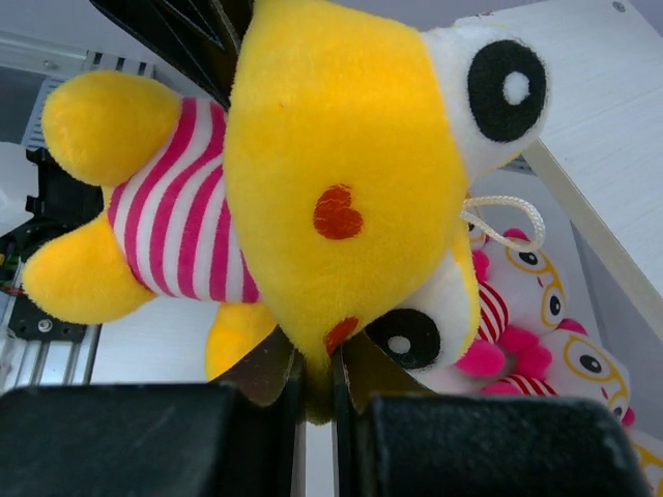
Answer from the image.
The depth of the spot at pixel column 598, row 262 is 676 mm.
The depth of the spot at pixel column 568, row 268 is 664 mm.
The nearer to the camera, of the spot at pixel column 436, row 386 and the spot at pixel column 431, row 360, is the spot at pixel column 431, row 360.
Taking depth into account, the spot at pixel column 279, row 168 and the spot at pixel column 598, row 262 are 750 mm apart.
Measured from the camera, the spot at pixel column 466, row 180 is 101 mm away.
